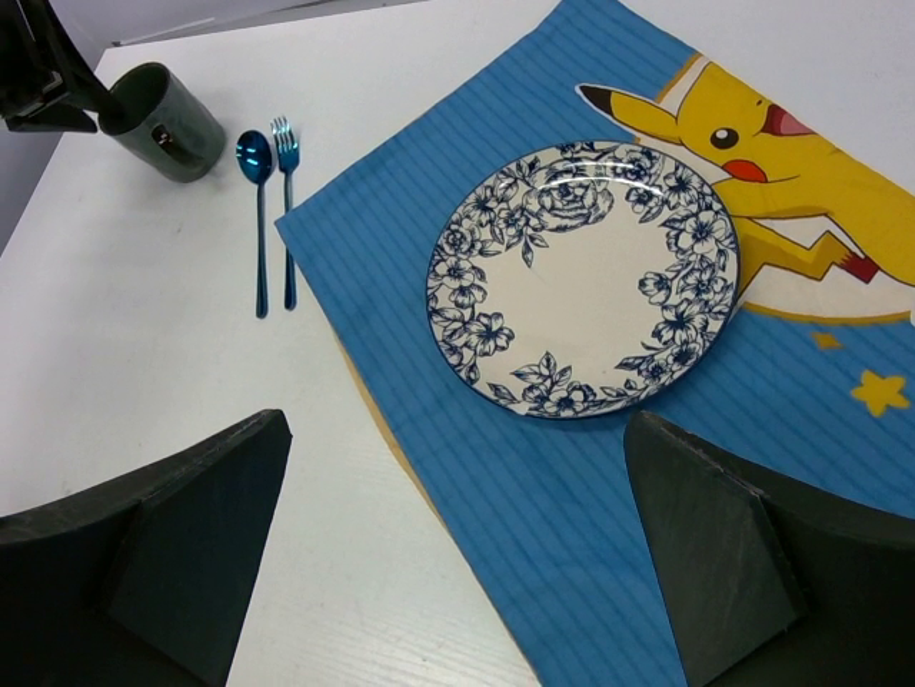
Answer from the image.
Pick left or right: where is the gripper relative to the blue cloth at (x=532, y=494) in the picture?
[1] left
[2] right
1
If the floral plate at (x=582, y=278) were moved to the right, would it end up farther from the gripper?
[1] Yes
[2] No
1
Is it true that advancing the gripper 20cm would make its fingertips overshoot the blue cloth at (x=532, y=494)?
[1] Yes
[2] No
1
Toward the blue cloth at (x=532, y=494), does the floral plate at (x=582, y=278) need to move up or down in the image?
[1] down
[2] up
1
